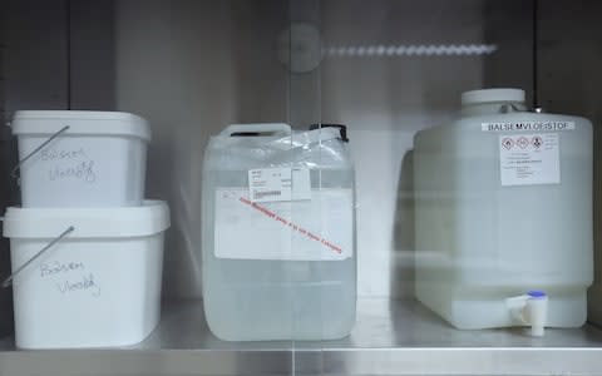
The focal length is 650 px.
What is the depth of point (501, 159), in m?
1.144
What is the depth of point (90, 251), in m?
1.074
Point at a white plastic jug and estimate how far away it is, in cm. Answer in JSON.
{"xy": [504, 214], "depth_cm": 115.1}
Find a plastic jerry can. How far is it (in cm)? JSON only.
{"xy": [277, 235], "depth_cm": 109.9}
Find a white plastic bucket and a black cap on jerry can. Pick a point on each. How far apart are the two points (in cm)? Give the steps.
White plastic bucket: pixel (82, 158), depth ≈ 110.0 cm
Black cap on jerry can: pixel (334, 125), depth ≈ 116.3 cm
Offset in the image plane ≈ 43.5 cm
Depth offset = 116.3 − 110.0 = 6.3 cm
Total distance = √(offset in the image plane² + depth offset²) = √(43.5² + 6.3²) = 44.0 cm
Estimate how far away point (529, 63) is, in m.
1.419
